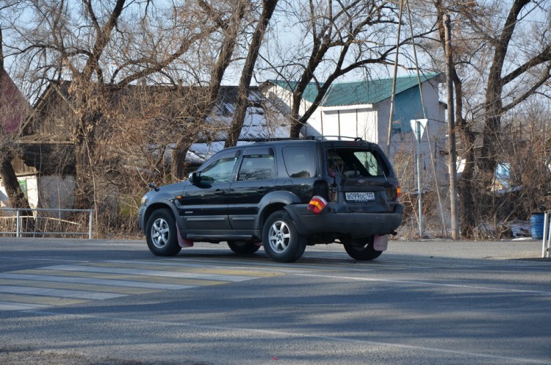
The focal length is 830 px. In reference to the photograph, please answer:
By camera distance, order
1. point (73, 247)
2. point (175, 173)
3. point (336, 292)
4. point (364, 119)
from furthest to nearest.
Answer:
point (364, 119) > point (175, 173) > point (73, 247) > point (336, 292)

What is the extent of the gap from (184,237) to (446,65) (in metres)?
10.6

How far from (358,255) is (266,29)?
1240cm

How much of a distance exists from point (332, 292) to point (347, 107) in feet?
139

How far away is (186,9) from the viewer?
25.0 metres

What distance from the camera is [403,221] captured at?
956 inches

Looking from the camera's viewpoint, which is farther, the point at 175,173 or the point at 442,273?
the point at 175,173

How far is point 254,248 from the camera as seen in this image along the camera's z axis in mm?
15094

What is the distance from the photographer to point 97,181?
27.3 metres

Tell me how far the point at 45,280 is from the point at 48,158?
23384 millimetres

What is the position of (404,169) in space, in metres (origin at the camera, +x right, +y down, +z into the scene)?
(4.14, -0.42, 26.66)

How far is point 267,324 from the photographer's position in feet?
26.1

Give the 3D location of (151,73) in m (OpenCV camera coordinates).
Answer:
(-3.74, -3.31, 25.08)

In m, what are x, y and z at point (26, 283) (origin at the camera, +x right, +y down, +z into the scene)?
(-3.34, 1.36, 11.14)

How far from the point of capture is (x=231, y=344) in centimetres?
710

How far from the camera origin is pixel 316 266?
12.8 meters

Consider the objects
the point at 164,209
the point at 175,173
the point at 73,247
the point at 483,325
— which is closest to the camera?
the point at 483,325

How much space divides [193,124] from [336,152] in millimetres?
12485

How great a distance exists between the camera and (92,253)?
15734 mm

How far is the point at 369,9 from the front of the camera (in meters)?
26.0

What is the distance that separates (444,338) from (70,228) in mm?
22838

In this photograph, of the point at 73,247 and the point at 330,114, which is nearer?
the point at 73,247

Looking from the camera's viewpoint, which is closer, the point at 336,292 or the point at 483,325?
the point at 483,325
